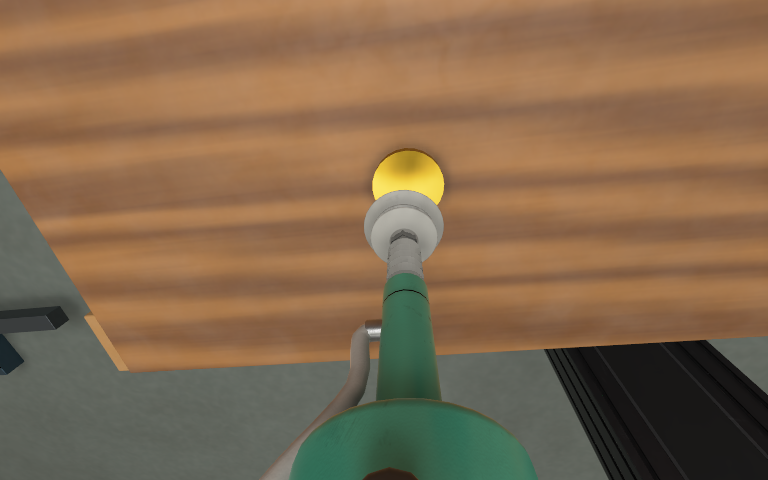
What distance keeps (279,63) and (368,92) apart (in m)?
0.066

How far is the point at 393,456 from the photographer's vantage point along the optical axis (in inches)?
2.11

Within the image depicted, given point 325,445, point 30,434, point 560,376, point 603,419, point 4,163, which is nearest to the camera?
point 325,445

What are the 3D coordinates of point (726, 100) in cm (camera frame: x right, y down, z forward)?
(23.8, -9.7, 23.4)

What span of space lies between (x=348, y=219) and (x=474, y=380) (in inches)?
55.49

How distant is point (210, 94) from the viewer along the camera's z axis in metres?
0.250

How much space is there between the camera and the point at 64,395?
1.671 metres

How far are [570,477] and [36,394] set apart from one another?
2742mm

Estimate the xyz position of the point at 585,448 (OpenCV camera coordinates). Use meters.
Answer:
(0.980, 1.014, 1.638)

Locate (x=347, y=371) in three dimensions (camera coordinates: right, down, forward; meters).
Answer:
(-0.162, 0.582, 1.491)

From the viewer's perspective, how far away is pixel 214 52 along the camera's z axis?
0.237 metres

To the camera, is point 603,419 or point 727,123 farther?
point 603,419

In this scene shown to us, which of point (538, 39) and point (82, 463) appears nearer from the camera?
point (538, 39)

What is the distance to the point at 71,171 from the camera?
0.929ft

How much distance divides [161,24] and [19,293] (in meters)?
1.821

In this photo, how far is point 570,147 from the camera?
0.830 feet

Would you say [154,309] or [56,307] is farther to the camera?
[56,307]

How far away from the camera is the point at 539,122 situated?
247 mm

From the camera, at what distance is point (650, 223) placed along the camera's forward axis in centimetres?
27.6

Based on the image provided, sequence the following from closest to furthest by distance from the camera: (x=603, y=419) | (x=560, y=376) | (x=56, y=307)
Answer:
(x=603, y=419), (x=560, y=376), (x=56, y=307)

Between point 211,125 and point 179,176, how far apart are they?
0.055 m

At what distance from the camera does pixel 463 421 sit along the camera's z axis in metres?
0.060

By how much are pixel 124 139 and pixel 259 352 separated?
9.26 inches
